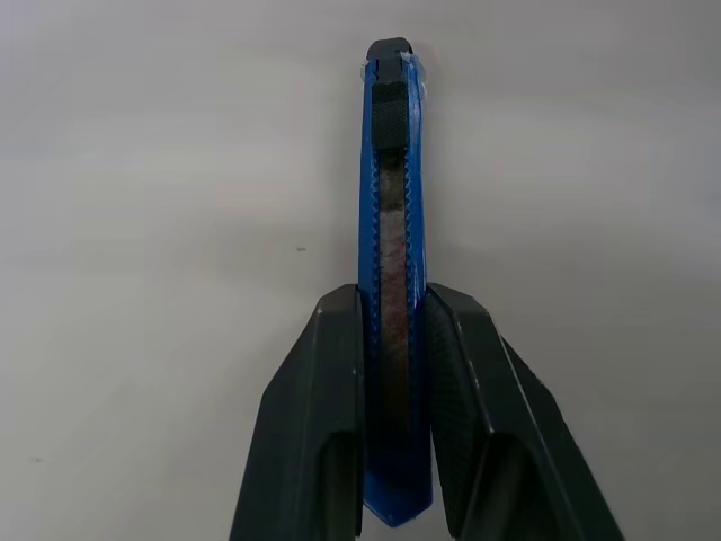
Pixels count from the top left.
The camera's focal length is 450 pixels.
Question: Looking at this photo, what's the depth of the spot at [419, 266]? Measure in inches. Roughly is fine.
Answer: Roughly 4 in from the viewpoint.

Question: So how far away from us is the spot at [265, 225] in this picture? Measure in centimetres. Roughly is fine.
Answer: 11 cm from the camera.

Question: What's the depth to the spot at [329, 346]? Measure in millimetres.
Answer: 69 mm or so.

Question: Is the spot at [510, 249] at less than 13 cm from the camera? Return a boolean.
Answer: True

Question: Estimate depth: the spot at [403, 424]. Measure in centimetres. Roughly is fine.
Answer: Its depth is about 8 cm.

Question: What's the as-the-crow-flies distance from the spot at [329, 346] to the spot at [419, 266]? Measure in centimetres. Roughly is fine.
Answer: About 3 cm.

